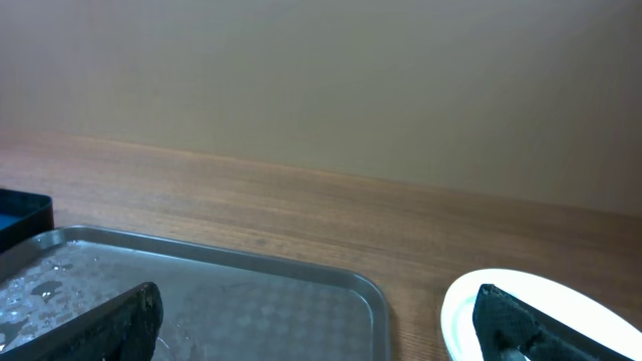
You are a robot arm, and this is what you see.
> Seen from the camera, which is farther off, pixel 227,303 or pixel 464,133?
Pixel 464,133.
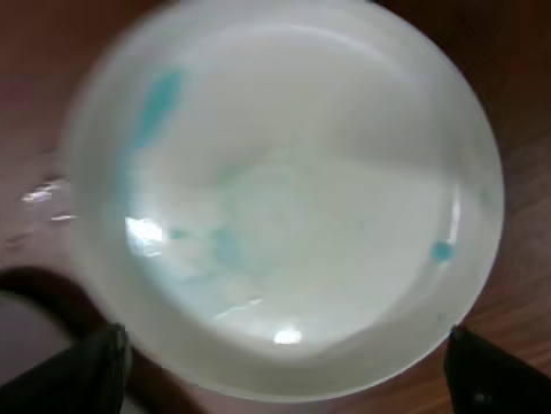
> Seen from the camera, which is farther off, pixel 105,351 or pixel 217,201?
Pixel 217,201.
